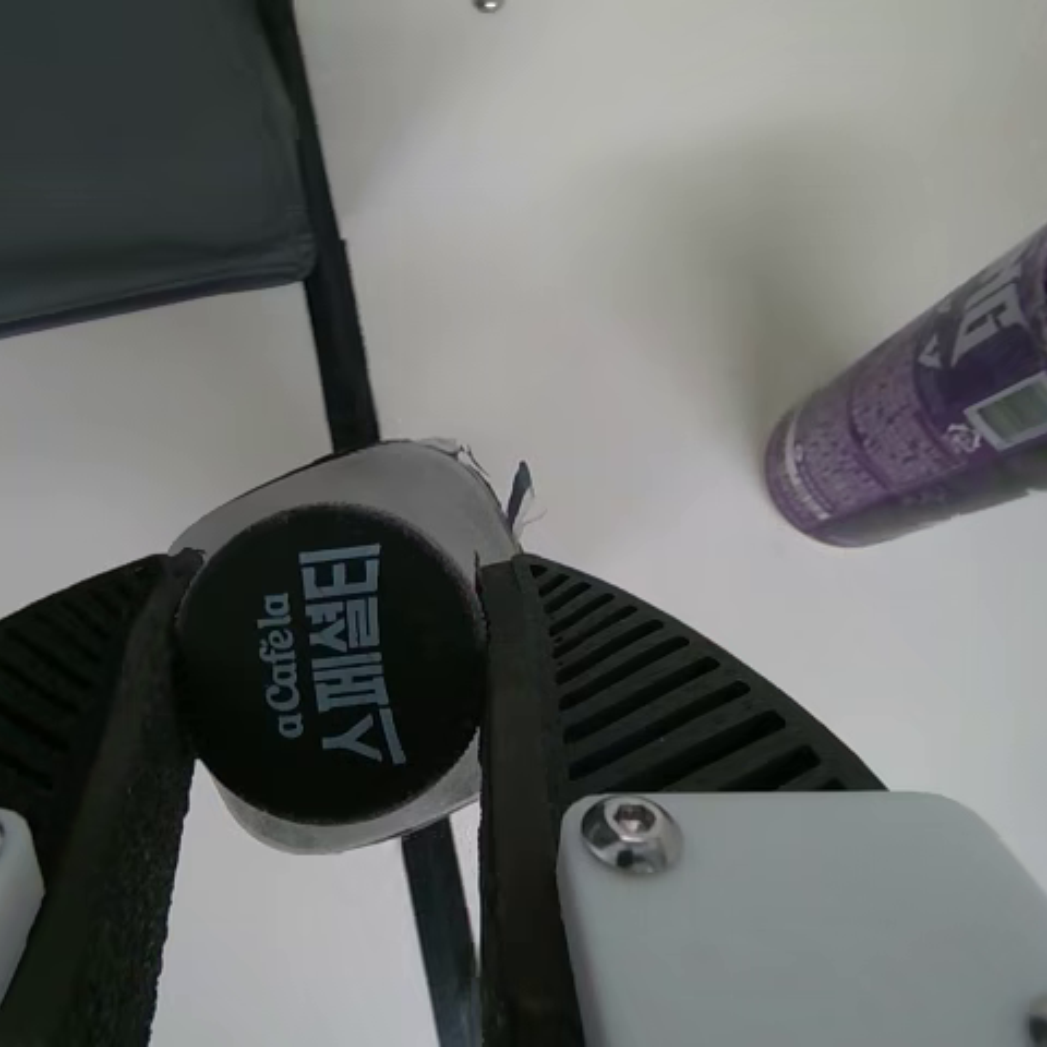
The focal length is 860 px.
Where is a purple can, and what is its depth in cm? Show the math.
Location: (971, 413)
Edges: (916, 321), (1037, 487)
Apparent size = √((1037 − 916)² + (487 − 321)²) = 205 px
Real size ≈ 5.1 cm
Depth = focal length × real size / apparent size = 860 × 5.1 / 205 = 21.4 cm
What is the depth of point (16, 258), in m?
0.300
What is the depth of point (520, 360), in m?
0.325
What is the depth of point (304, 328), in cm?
33.0
